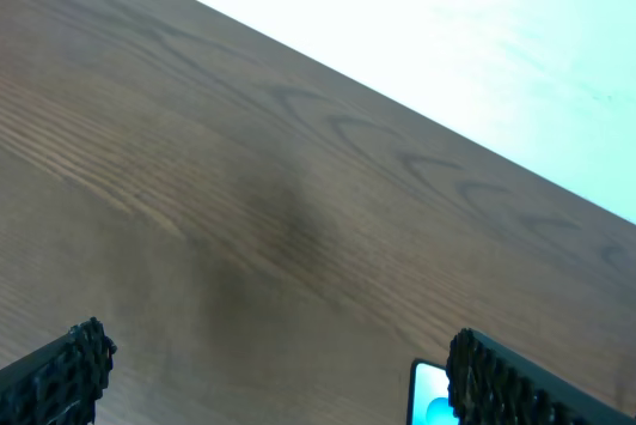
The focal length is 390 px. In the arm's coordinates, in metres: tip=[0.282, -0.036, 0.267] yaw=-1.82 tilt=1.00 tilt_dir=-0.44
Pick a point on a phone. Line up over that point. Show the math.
Phone: pixel (432, 413)
Where the gripper would land: (181, 411)
Offset right in the picture ≈ 0.242 m
Offset up in the picture ≈ 0.003 m
Picture right, in the arm's axes = (cos(yaw), sin(yaw)) = (cos(-1.82), sin(-1.82)) = (-0.247, -0.969)
Picture up, in the arm's axes = (-sin(yaw), cos(yaw)) = (0.969, -0.247)
Move = offset right × picture right + offset up × picture up = 0.242 × (-0.247, -0.969) + 0.003 × (0.969, -0.247) = (-0.057, -0.235) m
Target = tip + move = (0.282, -0.036) + (-0.057, -0.235) = (0.225, -0.271) m
Length of the move = √((-0.057)² + (-0.235)²) = 0.242 m
Lined up before moving (within 0.02 m)? 0.242 ≥ 0.02, so no
